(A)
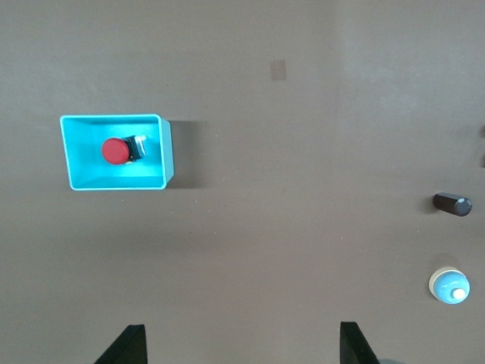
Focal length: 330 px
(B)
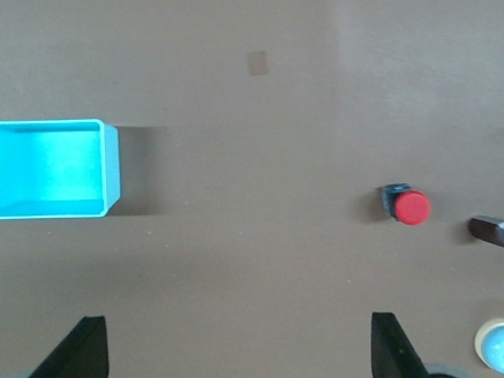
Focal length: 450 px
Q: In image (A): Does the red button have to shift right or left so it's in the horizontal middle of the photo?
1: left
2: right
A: 2
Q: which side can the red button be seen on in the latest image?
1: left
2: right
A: 2
